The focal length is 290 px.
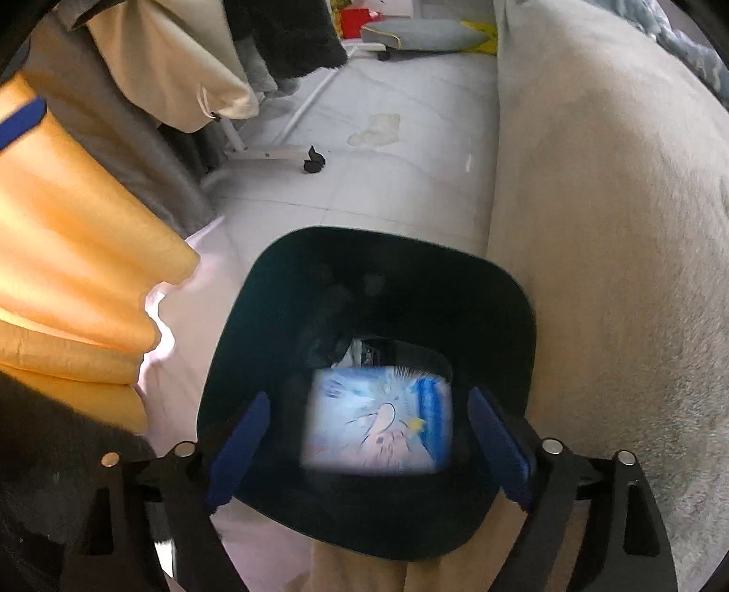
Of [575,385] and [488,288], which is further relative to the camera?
[488,288]

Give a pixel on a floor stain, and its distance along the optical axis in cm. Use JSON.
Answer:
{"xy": [375, 129], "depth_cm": 65.6}

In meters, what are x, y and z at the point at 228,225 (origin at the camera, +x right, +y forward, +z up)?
(-0.313, 0.608, 0.166)

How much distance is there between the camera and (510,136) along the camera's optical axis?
363 mm

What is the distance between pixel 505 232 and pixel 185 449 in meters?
0.342

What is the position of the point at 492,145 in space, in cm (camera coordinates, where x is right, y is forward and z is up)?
(30.8, 59.1, 36.9)

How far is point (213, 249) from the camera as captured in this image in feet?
1.939

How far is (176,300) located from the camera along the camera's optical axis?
1.847 feet

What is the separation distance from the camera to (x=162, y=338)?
538mm

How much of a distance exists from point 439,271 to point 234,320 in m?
0.169

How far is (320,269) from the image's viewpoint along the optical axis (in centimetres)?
27.5

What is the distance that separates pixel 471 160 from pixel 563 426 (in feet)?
2.051

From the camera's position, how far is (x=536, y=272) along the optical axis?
18.3cm

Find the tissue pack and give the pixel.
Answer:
(375, 425)

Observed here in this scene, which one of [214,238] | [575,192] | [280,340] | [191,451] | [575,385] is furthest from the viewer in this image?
[214,238]

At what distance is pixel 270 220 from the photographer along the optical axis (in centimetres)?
59.2

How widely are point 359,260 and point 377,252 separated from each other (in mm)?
25

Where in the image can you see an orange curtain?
(61, 273)

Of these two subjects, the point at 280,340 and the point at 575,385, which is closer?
the point at 575,385

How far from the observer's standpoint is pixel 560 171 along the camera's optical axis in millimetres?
170

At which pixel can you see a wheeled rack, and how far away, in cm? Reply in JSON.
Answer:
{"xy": [273, 152], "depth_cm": 59.6}
